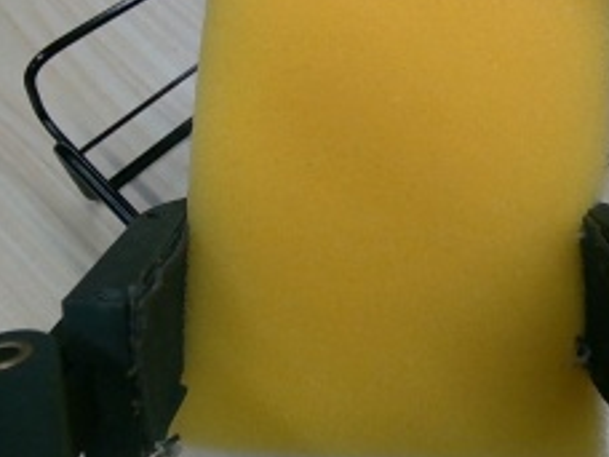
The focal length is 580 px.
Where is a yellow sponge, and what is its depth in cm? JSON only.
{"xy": [407, 76], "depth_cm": 9.4}
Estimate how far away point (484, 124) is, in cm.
9.3
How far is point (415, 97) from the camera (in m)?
0.09
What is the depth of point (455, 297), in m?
0.09
